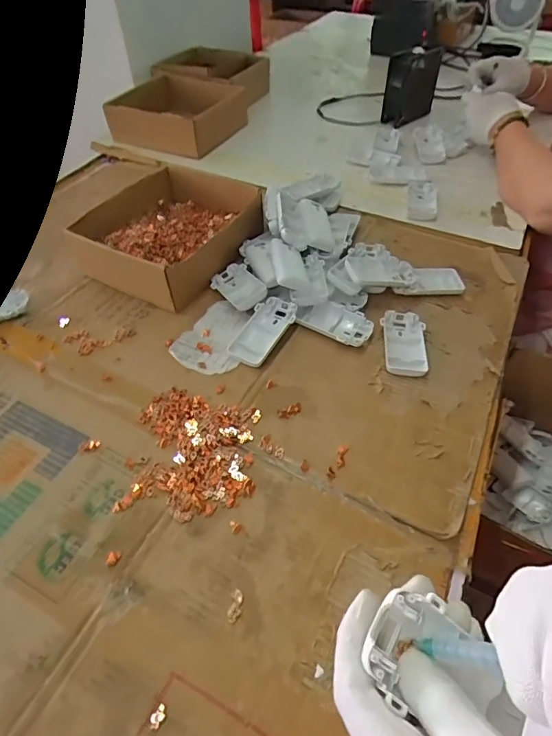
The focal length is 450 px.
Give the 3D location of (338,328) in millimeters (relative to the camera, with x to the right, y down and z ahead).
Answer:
(74, -47, 539)

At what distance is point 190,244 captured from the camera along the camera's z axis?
59.1 centimetres

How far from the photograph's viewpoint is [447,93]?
0.952 metres

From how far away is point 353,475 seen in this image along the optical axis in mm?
423

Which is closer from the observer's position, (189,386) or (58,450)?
(58,450)

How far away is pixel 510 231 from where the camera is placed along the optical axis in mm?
656

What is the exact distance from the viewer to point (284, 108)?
99.2cm

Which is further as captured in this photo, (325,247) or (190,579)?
(325,247)

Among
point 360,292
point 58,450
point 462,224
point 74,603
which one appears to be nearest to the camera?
point 74,603

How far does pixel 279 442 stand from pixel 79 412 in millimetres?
207

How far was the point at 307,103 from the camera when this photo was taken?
0.990m

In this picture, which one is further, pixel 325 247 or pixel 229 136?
pixel 229 136

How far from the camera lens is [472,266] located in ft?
2.026

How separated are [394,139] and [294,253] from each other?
409 mm

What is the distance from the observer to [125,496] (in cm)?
40.8

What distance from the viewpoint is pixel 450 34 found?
1140 millimetres

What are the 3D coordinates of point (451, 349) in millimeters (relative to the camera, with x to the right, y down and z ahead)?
(205, -22, 530)

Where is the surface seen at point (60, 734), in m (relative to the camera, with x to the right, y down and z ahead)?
(-0.143, 0.243, 0.301)

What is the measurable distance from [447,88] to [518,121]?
341mm

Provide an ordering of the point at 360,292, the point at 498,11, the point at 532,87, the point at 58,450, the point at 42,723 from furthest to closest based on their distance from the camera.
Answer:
the point at 498,11, the point at 532,87, the point at 360,292, the point at 58,450, the point at 42,723

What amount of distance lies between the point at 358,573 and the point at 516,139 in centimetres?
67.7

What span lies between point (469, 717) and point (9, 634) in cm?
32.0

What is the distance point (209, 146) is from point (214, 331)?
0.444 meters
